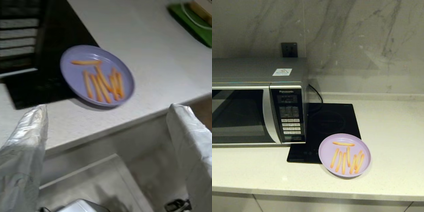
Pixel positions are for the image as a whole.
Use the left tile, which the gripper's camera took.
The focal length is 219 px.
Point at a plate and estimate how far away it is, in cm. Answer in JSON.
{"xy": [74, 74], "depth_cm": 51.7}
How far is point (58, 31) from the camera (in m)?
0.588
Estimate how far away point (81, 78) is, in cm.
52.3
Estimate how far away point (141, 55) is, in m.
0.678
